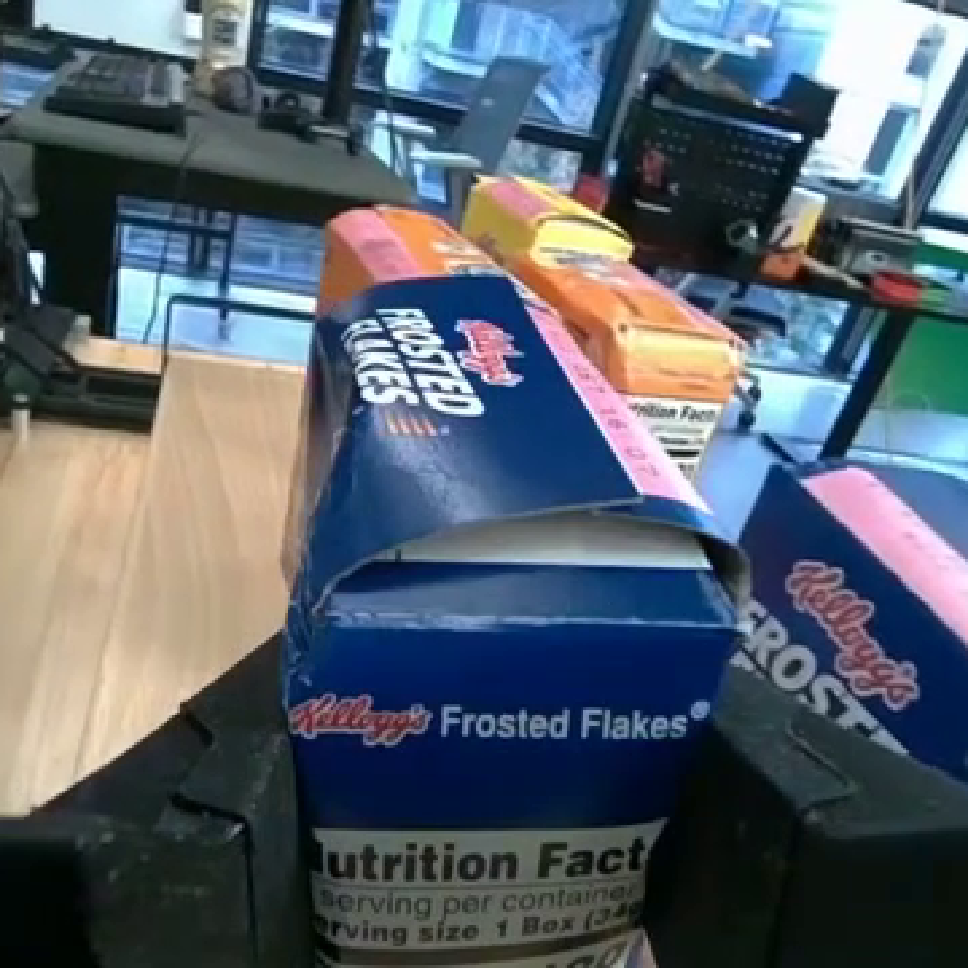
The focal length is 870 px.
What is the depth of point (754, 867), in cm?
6.5
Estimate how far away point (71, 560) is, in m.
0.525
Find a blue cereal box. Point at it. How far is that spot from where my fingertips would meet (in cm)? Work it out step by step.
Where the fingertips would meet: at (473, 633), depth ≈ 10.9 cm
Blue cereal box: at (493, 646), depth ≈ 6.9 cm
Forward = object depth − fingertip depth = 6.9 − 10.9 = -4.0 cm
Right of the fingertips ≈ -0.2 cm
Down from the fingertips ≈ -0.6 cm
Straight-line distance = √(forward² + right² + down²) = √((-4.0)² + (-0.2)² + (-0.6)²) = 4.0 cm
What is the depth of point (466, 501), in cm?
7.3
